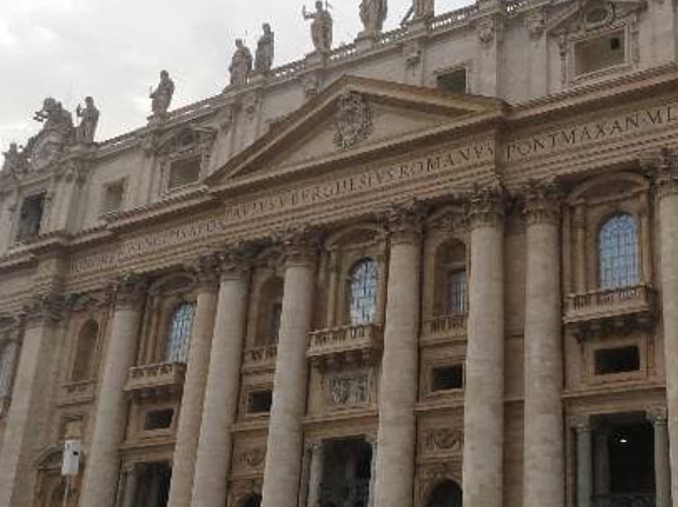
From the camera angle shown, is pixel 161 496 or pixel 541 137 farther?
pixel 161 496

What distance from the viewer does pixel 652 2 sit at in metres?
31.8

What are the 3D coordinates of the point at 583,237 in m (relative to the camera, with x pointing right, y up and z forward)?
(7.49, 0.48, 30.99)

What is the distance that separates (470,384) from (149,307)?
16855 mm

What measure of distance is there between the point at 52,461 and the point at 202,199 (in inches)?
485

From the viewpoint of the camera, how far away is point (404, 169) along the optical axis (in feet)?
114

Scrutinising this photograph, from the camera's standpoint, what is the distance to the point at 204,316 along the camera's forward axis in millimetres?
39030

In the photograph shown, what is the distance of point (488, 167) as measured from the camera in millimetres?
32514

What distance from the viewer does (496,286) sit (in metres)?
31.0

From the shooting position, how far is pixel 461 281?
33.8 metres

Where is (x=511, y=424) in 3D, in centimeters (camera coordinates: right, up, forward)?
(508, -503, 3011)

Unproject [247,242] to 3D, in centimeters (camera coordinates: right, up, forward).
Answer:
(-326, 41, 3837)

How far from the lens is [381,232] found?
1370 inches

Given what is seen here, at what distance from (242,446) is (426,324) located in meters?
8.02

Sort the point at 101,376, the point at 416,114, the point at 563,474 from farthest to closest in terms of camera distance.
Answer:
the point at 101,376 > the point at 416,114 > the point at 563,474

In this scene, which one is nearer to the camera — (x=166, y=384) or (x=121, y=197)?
(x=166, y=384)

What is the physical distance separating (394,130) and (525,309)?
331 inches

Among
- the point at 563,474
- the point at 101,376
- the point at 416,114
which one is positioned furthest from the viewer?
the point at 101,376

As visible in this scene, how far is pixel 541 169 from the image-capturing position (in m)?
31.9

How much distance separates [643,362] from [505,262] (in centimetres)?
565

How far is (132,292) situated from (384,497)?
15.9 m

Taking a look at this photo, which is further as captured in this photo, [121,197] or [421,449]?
[121,197]

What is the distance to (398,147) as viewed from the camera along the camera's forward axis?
34.8m
